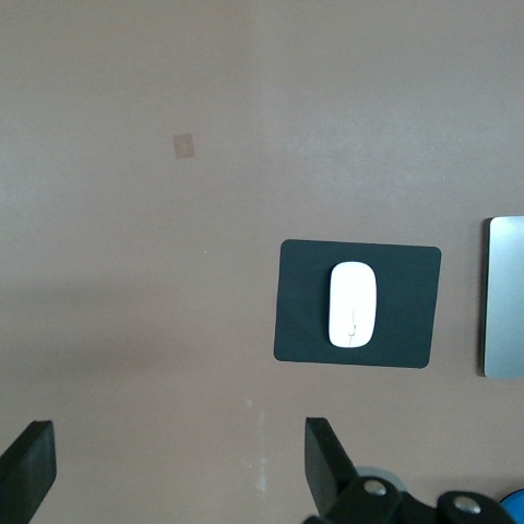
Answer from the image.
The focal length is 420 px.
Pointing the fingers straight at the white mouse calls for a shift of 19 centimeters to the right and 0 centimeters up.
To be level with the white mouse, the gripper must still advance 37 centimeters.
